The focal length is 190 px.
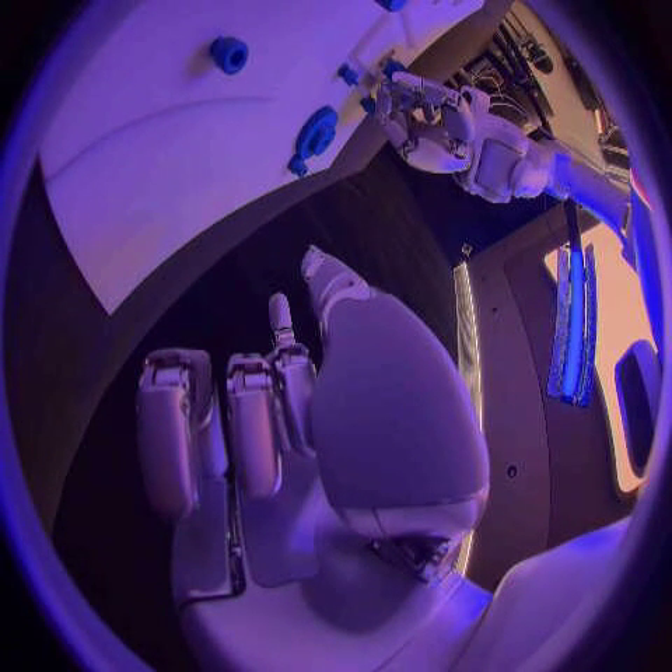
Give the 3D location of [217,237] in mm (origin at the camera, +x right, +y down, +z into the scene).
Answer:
(-147, -101, 206)

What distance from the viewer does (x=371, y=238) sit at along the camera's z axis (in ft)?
4.035

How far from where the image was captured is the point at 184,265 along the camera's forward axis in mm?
175

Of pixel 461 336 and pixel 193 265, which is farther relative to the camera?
pixel 461 336

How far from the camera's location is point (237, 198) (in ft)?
0.557

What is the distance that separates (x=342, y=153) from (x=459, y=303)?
2221 millimetres

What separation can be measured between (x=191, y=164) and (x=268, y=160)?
0.320ft

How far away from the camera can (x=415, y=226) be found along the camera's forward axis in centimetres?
175.8

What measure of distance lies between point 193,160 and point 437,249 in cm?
247.6

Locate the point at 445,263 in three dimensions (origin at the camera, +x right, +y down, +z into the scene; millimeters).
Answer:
(1459, -728, 2084)

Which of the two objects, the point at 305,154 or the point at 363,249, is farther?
the point at 363,249

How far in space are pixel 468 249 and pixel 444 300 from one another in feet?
3.152

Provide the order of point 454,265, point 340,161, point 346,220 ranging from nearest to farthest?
point 340,161 < point 346,220 < point 454,265

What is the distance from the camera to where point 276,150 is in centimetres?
16.0

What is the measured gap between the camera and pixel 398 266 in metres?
1.342

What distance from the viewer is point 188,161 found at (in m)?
0.084

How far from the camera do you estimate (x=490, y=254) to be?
1.772 meters

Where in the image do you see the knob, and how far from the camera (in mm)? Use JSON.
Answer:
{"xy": [314, 136], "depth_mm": 172}
